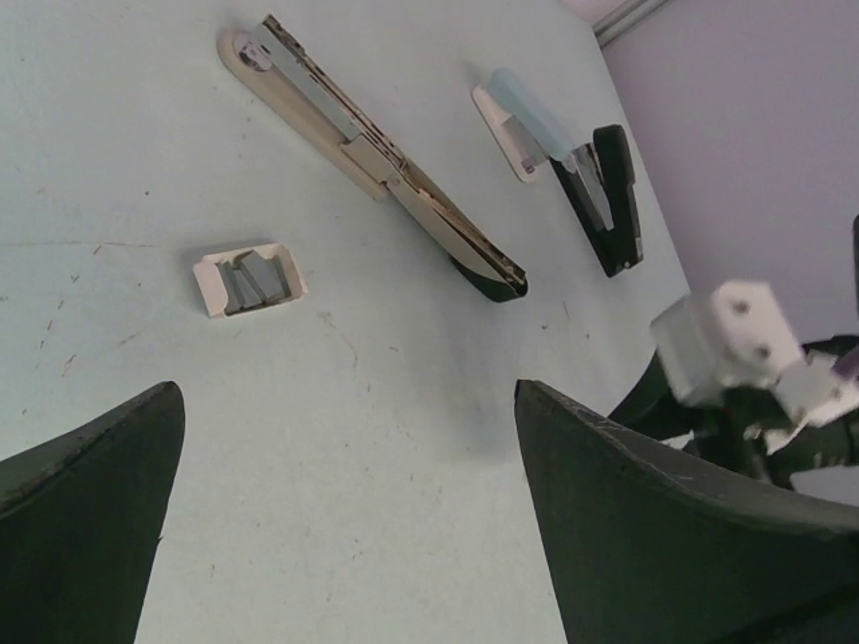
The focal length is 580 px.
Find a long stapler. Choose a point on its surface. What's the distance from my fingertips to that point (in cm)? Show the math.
Where the fingertips would meet: at (348, 393), depth ≈ 14.9 cm
Long stapler: at (266, 59), depth ≈ 37.6 cm
Forward = object depth − fingertip depth = 37.6 − 14.9 = 22.7 cm
Right of the fingertips ≈ -5.6 cm
Down from the fingertips ≈ -19.1 cm
Distance = √(forward² + right² + down²) = √(22.7² + (-5.6)² + (-19.1)²) = 30.2 cm
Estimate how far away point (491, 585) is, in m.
0.38
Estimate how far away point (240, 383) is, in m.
0.31
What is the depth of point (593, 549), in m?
0.10
